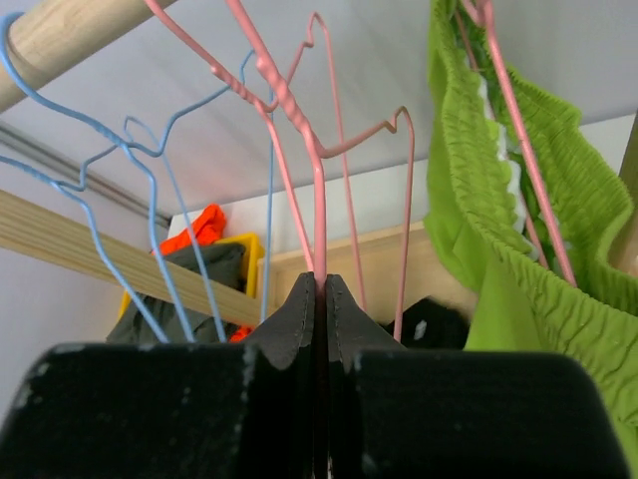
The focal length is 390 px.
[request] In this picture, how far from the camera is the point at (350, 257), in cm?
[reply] 74.3 centimeters
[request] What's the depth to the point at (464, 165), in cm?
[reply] 25.3 centimeters
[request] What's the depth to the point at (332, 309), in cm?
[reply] 10.1 centimeters
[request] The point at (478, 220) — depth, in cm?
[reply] 23.7 centimeters
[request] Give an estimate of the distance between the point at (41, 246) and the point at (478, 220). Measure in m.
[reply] 0.406 meters
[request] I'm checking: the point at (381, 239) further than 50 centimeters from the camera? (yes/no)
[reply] Yes
